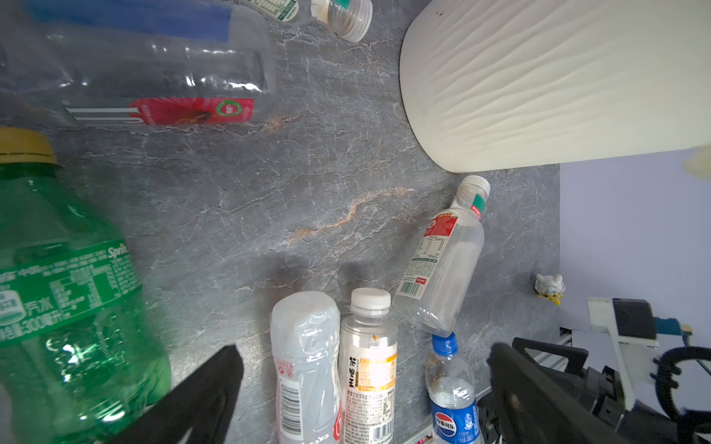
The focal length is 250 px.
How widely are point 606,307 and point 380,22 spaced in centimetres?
38.4

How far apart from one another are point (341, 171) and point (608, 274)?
66.8 centimetres

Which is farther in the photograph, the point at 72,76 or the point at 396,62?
the point at 396,62

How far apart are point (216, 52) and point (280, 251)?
0.149 meters

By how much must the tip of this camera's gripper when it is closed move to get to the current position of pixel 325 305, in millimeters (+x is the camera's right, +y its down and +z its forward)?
(-26, 13, 104)

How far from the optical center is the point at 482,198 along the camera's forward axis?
33.8 centimetres

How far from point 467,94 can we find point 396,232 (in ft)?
0.524

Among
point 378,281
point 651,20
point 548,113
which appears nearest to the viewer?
point 651,20

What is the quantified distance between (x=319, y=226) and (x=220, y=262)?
93 millimetres

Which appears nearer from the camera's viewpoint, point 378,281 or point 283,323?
point 283,323

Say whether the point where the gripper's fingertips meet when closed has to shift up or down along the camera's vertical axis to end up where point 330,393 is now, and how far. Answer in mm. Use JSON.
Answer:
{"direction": "down", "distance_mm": 80}

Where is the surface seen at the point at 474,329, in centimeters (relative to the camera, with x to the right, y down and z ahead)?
(18.6, 16.8, 40.6)

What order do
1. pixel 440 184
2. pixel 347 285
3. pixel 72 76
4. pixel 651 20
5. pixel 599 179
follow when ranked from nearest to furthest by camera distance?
1. pixel 72 76
2. pixel 651 20
3. pixel 347 285
4. pixel 440 184
5. pixel 599 179

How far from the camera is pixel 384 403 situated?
0.228 m

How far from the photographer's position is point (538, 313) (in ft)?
1.757

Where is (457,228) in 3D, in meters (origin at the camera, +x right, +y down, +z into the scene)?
(0.115, 0.010, 0.294)

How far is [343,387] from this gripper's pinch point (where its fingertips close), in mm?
166

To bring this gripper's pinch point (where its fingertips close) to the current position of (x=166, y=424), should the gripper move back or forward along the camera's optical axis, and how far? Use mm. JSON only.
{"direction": "back", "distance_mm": 32}

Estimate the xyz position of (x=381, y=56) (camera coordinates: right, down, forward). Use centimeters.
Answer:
(2.6, -18.5, 30.4)

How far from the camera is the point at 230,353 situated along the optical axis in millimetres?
90

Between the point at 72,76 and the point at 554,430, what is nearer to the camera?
the point at 554,430

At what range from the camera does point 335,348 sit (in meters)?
0.200

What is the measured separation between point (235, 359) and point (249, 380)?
159mm

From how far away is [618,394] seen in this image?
0.231 metres

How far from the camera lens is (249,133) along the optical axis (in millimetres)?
221

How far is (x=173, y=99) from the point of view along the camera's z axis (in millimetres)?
146

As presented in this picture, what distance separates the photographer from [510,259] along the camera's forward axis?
47.2cm
